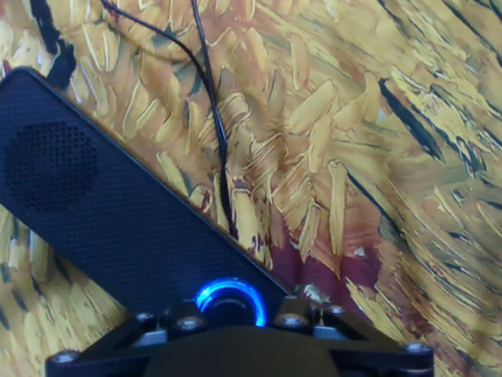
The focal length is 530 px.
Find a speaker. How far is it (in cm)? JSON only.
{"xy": [29, 148], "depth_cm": 26.0}
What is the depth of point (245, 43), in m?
0.325
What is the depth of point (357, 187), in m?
0.332
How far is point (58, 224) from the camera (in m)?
0.261
